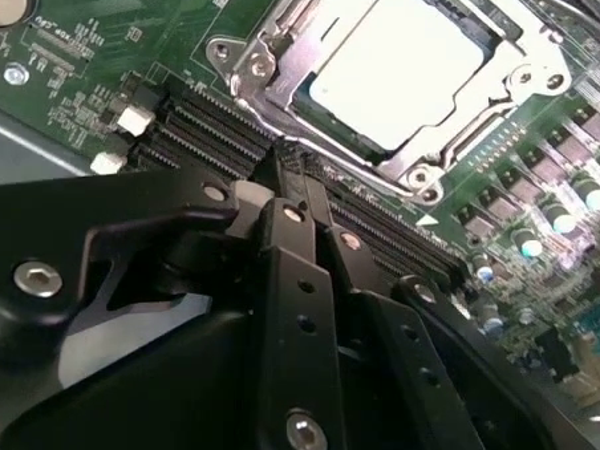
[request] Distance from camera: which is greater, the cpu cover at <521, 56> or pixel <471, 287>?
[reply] Pixel <471, 287>.
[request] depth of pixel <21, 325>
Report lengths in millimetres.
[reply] 63mm.
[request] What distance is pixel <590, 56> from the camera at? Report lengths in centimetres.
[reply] 17.2cm.
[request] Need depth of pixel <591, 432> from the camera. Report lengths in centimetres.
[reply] 22.2cm.
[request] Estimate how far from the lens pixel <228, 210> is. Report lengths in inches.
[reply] 4.3in.
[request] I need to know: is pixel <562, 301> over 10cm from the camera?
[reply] Yes.
